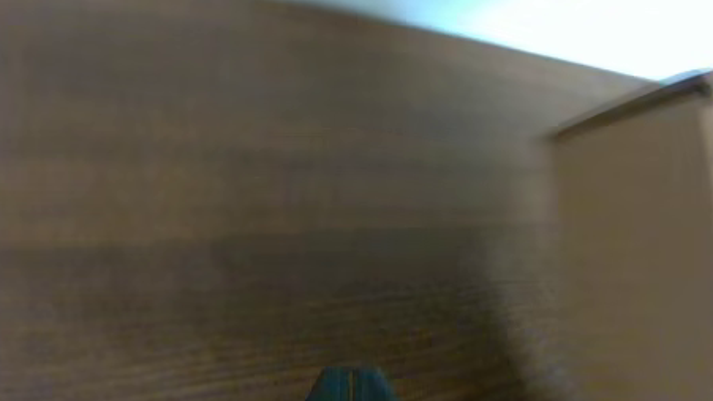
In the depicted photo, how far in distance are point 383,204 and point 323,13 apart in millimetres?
126

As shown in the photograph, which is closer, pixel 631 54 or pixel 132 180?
pixel 132 180

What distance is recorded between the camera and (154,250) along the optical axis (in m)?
0.201

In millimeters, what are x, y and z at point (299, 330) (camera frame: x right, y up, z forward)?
(-24, -55, 217)

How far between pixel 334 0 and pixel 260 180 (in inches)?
5.67

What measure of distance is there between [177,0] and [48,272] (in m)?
0.149

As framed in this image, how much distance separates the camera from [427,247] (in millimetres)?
272

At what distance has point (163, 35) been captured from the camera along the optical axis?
245 mm

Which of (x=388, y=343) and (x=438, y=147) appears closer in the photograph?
(x=388, y=343)

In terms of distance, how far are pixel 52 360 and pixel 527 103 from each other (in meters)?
0.334

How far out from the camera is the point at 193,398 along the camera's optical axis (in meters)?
0.185

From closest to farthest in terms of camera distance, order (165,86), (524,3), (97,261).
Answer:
(97,261), (165,86), (524,3)

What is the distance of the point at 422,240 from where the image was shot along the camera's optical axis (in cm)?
27.2

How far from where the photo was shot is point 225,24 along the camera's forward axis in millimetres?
267

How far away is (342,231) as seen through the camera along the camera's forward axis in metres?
0.249

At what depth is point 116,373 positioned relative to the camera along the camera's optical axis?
176 millimetres

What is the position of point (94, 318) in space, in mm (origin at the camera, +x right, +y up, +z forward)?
(-93, -42, 180)

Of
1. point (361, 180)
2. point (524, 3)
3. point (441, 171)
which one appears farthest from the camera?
point (524, 3)

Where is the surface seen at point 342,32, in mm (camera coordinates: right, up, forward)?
(-9, 101, 309)

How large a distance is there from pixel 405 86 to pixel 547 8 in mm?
141

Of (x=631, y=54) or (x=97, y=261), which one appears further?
(x=631, y=54)

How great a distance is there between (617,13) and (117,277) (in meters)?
0.398

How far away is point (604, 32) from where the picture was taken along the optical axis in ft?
1.375
